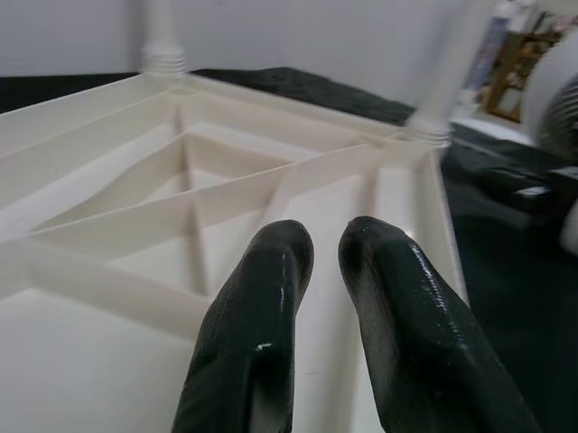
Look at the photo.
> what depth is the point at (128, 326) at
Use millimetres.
Roughly 154 millimetres
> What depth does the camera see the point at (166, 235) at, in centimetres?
Roughly 20.5 centimetres
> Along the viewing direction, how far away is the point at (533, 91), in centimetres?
Roughly 32.7 centimetres
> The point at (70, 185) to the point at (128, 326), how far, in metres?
Roughly 0.123 metres
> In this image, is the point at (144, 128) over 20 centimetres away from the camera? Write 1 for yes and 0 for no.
1
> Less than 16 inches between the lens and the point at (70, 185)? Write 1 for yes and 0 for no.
1
